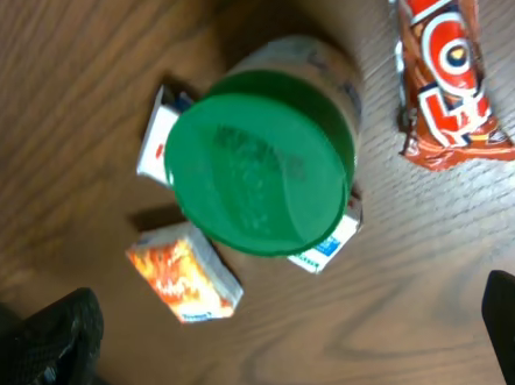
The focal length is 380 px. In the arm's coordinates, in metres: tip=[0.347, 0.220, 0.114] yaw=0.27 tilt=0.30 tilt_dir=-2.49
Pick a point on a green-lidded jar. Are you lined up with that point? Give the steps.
Green-lidded jar: at (260, 159)
Going straight down, the gripper lands at: (314, 224)
Offset right in the image ~ -0.018 m
Offset up in the image ~ 0.021 m
Image right, in the arm's axes = (cos(yaw), sin(yaw)) = (cos(0.27), sin(0.27)) = (0.964, 0.267)
Image up, in the arm's axes = (-sin(yaw), cos(yaw)) = (-0.267, 0.964)
Move = offset right * image right + offset up * image up = -0.018 * (0.964, 0.267) + 0.021 * (-0.267, 0.964) = (-0.023, 0.015) m
Goal = tip + move = (0.347, 0.220) + (-0.023, 0.015) = (0.324, 0.235) m
Length of the move = sqrt((-0.023)**2 + 0.015**2) = 0.027 m
Lined up (within 0.02 m)? 0.027 >= 0.02, so no
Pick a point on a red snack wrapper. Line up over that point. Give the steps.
Red snack wrapper: at (448, 66)
Going straight down, the gripper lands at: (314, 224)
Offset right in the image ~ 0.037 m
Offset up in the image ~ 0.042 m
Image right, in the arm's axes = (cos(yaw), sin(yaw)) = (cos(0.27), sin(0.27)) = (0.964, 0.267)
Image up, in the arm's axes = (-sin(yaw), cos(yaw)) = (-0.267, 0.964)
Move = offset right * image right + offset up * image up = 0.037 * (0.964, 0.267) + 0.042 * (-0.267, 0.964) = (0.024, 0.050) m
Goal = tip + move = (0.347, 0.220) + (0.024, 0.050) = (0.371, 0.270) m
Length of the move = sqrt(0.024**2 + 0.050**2) = 0.055 m
Already lined up (within 0.02 m)? 0.055 >= 0.02, so no
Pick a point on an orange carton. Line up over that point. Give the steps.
Orange carton: at (184, 272)
Going straight down, the gripper lands at: (314, 224)
Offset right in the image ~ -0.094 m
Offset up in the image ~ -0.104 m
Image right, in the arm's axes = (cos(yaw), sin(yaw)) = (cos(0.27), sin(0.27)) = (0.964, 0.267)
Image up, in the arm's axes = (-sin(yaw), cos(yaw)) = (-0.267, 0.964)
Move = offset right * image right + offset up * image up = -0.094 * (0.964, 0.267) + (-0.104) * (-0.267, 0.964) = (-0.063, -0.125) m
Goal = tip + move = (0.347, 0.220) + (-0.063, -0.125) = (0.284, 0.095) m
Length of the move = sqrt((-0.063)**2 + (-0.125)**2) = 0.140 m
Already lined up (within 0.02 m)? 0.140 >= 0.02, so no
